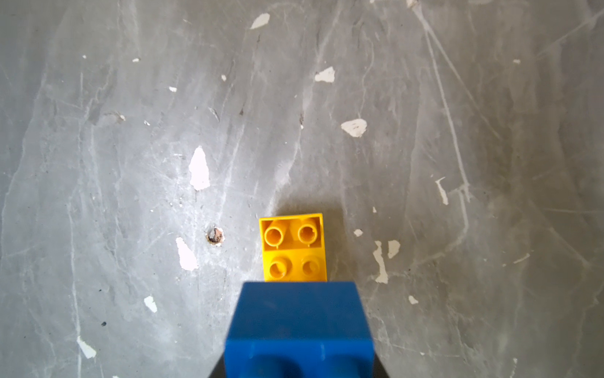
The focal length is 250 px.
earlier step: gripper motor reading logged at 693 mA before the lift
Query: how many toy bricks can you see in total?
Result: two
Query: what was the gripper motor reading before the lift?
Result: 693 mA
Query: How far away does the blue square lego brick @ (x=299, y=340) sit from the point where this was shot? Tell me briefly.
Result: 5.7 centimeters from the camera.
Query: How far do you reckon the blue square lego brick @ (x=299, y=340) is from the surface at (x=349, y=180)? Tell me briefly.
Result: About 9.4 centimeters, straight-line.
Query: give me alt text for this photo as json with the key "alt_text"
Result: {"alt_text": "a blue toy brick held above a scuffed grey surface, with a yellow toy brick lying below it"}
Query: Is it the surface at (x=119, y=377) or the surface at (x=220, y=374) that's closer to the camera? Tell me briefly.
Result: The surface at (x=220, y=374) sits closer.
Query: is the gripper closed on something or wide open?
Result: closed on a brick
